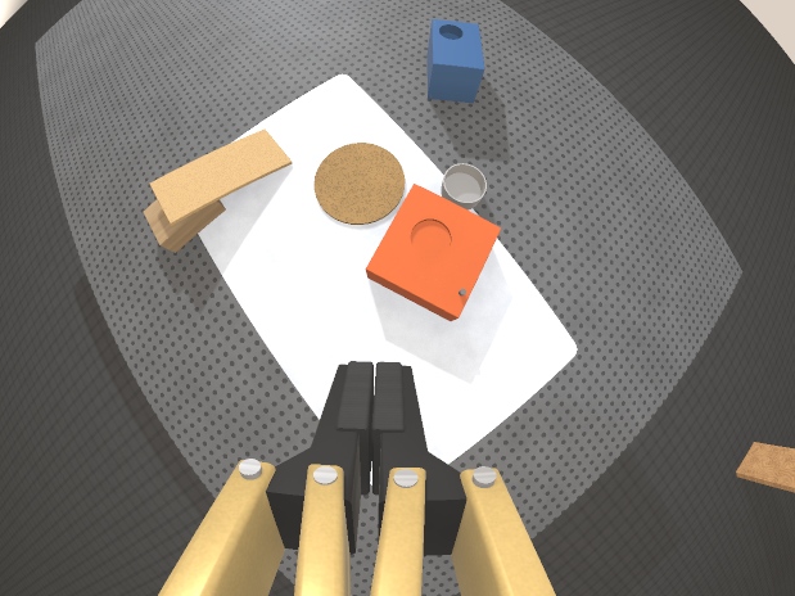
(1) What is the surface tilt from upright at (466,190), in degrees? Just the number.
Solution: 90
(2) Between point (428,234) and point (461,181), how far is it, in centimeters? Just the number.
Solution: 9.4
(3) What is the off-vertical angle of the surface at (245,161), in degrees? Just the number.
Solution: 69
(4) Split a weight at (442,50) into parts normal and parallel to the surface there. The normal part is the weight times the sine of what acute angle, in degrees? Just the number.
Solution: 90
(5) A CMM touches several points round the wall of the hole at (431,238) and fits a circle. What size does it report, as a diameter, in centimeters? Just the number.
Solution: 4.0
